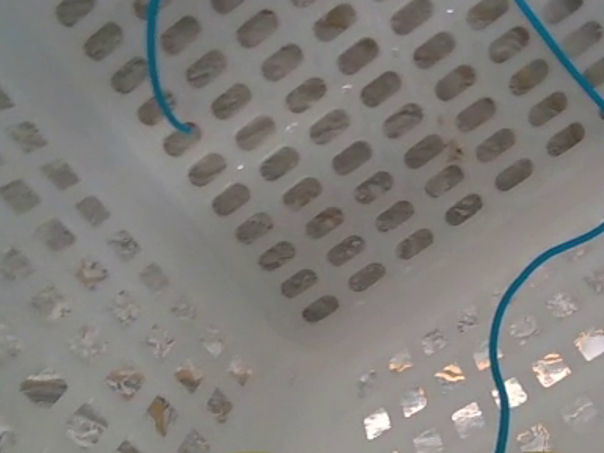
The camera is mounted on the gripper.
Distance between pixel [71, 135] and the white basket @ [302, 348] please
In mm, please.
81 mm
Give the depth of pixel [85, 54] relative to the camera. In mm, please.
156 mm
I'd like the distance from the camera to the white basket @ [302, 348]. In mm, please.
175 mm
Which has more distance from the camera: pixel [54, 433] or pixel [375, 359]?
pixel [375, 359]
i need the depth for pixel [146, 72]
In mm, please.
156 mm
